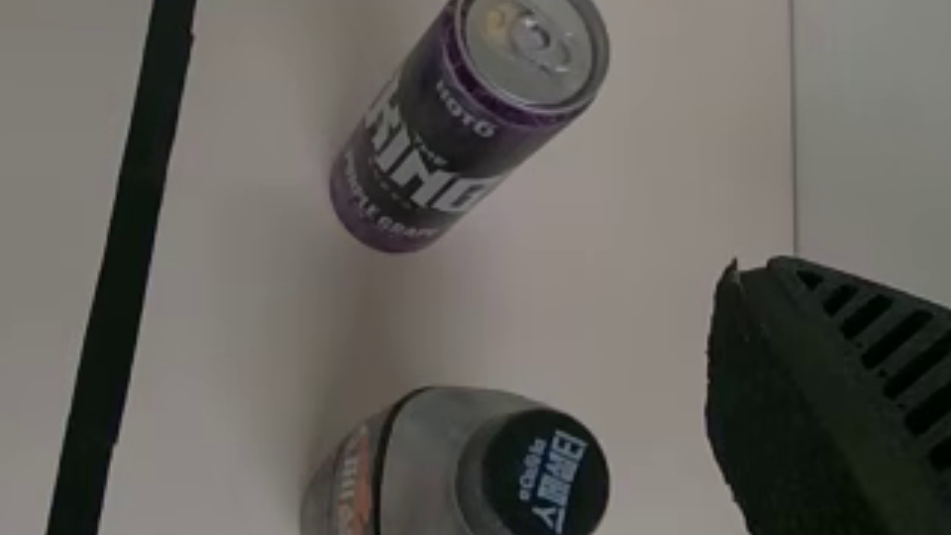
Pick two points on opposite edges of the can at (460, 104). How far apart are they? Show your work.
Real size ≈ 5.3 cm
Opposite edges: (414, 51), (516, 168)
Apparent size = √((516 - 414)² + (168 - 51)²) = 155 px
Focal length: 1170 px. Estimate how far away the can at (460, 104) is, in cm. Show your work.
Depth = focal length × real size / apparent size = 1170 × 5.3 / 155 = 40.0 cm
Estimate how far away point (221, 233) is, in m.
0.483
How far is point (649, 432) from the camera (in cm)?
51.5
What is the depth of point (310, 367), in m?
0.477
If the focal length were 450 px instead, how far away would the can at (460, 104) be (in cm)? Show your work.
Depth = focal length × real size / apparent size = 450 × 5.3 / 155 = 15.4 cm
